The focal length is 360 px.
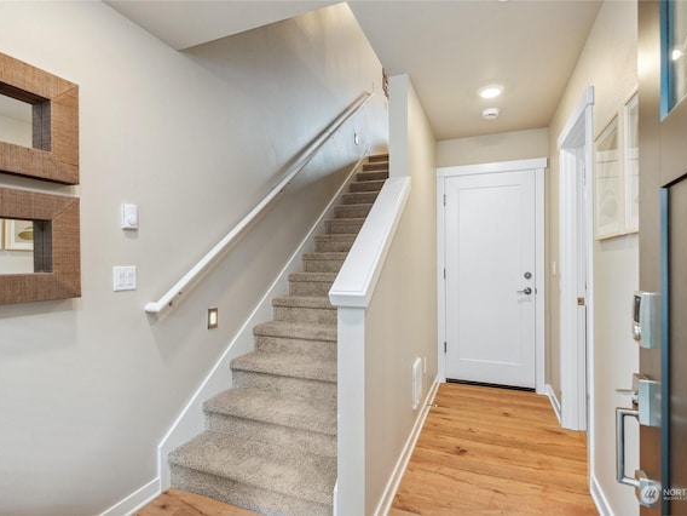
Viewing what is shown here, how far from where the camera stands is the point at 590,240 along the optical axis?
6.07ft

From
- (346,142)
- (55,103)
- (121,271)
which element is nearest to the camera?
(55,103)

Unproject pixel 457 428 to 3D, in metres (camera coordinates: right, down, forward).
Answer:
(0.80, 1.19, 2.54)

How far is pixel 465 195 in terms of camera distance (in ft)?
11.3

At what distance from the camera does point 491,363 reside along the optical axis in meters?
3.38

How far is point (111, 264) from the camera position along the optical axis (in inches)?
63.2

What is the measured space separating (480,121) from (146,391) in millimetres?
3030

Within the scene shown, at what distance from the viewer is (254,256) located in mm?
2568

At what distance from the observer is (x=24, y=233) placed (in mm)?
1374

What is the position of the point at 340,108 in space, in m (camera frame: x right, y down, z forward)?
(-0.03, -1.70, 4.14)

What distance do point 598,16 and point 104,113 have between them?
224 centimetres

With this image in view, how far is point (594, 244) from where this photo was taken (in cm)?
179

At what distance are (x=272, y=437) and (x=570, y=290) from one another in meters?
2.16

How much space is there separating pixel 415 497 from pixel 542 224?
8.07 ft

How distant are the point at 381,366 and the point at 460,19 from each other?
166cm

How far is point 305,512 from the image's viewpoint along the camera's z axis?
1.59 meters

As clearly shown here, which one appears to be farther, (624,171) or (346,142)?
(346,142)

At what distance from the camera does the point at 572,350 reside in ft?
8.16

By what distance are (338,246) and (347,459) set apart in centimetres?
207

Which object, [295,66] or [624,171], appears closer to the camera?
[624,171]

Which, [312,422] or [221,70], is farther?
[221,70]

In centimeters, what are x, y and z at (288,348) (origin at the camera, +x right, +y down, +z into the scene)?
(-37, 60, 243)

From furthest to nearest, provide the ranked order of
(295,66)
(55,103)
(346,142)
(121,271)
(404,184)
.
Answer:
(346,142)
(295,66)
(404,184)
(121,271)
(55,103)
